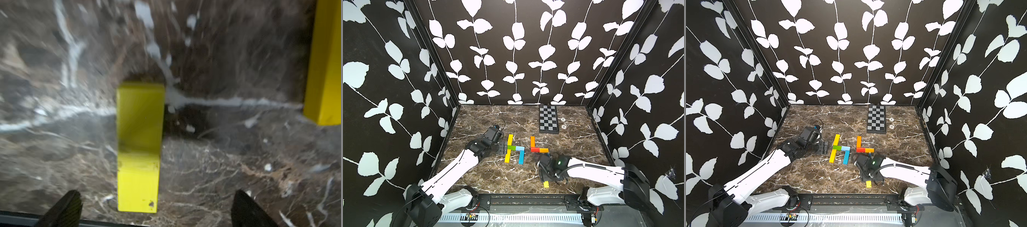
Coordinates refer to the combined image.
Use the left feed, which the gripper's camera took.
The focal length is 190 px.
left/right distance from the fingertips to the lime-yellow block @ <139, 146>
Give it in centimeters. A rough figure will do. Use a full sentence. The left/right gap between the gripper fingers and the lime-yellow block @ <139, 146> measures 1 centimeter to the left.
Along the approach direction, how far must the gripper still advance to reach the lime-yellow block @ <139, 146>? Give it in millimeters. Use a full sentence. In the pointing direction, the distance still to close between the jaws and the lime-yellow block @ <139, 146> is 28 millimeters.
